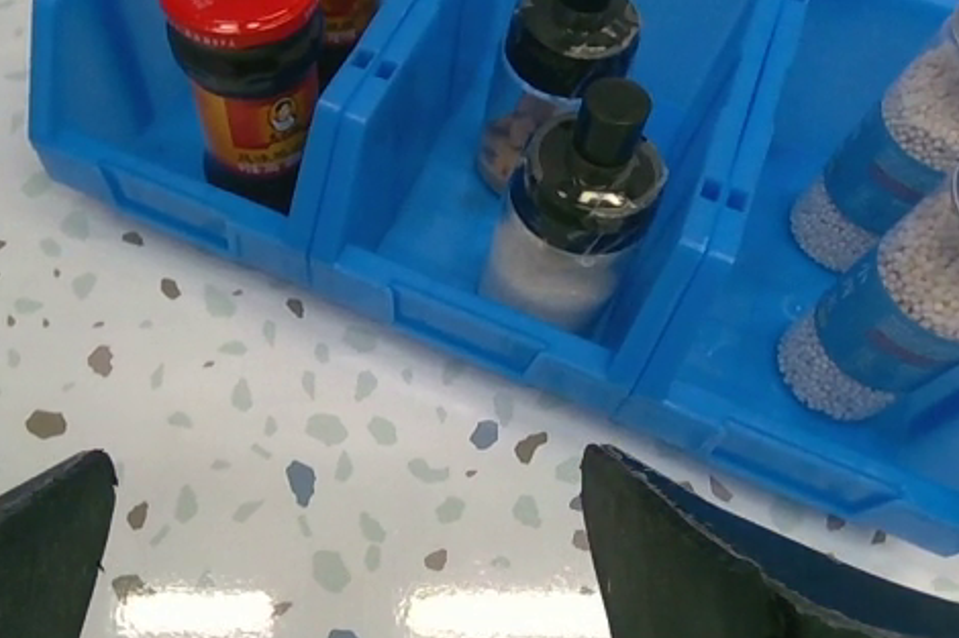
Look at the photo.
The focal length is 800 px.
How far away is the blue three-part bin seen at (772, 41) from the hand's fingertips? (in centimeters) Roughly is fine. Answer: Approximately 31 centimeters
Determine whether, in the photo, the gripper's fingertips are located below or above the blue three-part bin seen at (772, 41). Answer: Below
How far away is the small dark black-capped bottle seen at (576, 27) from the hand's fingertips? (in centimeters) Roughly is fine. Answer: Approximately 27 centimeters
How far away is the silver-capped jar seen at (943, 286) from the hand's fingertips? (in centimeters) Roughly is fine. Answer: Approximately 27 centimeters
